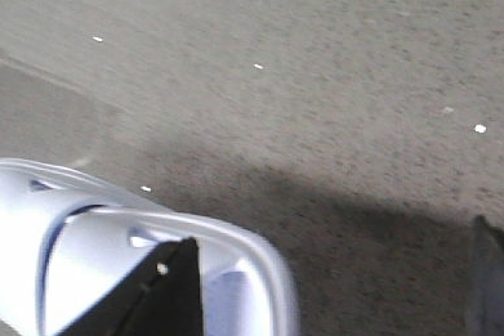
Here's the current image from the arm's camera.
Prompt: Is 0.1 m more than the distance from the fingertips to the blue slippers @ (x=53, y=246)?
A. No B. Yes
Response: A. No

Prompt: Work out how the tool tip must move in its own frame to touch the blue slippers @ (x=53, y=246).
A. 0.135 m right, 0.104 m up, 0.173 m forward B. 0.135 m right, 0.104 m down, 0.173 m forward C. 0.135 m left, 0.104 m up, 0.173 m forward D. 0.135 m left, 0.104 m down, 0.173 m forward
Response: D. 0.135 m left, 0.104 m down, 0.173 m forward

